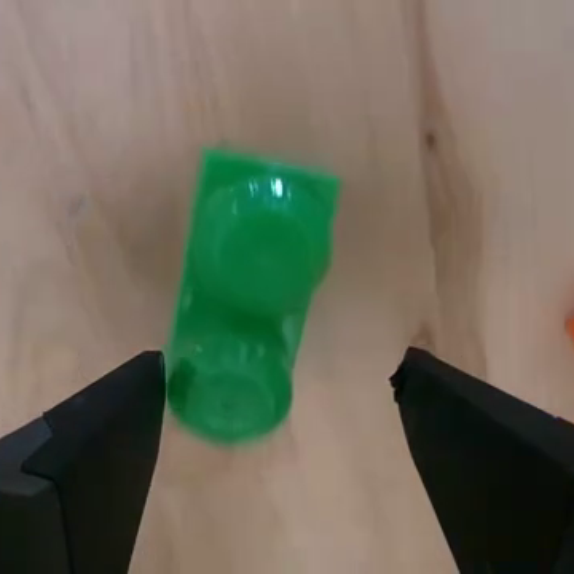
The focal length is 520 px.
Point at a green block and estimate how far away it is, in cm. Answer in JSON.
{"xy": [257, 252], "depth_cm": 10.4}
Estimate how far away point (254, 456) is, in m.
0.158
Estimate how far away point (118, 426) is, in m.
0.076
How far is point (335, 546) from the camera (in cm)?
16.9
